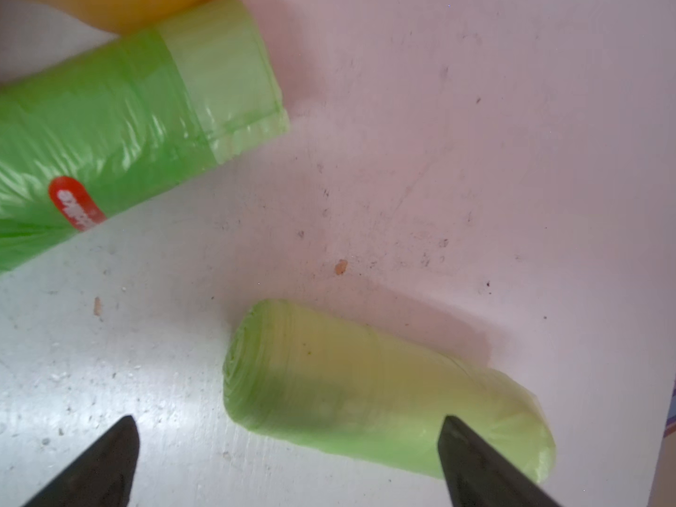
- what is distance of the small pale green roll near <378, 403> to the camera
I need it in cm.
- 13.0 centimetres
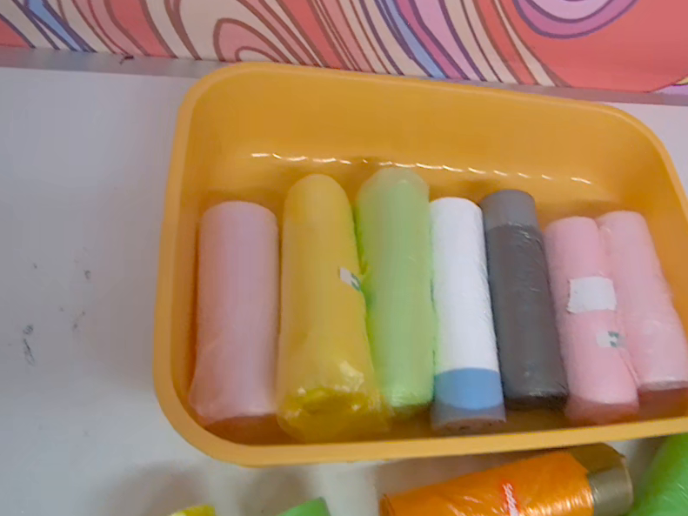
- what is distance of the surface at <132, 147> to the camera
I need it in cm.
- 45.2 centimetres
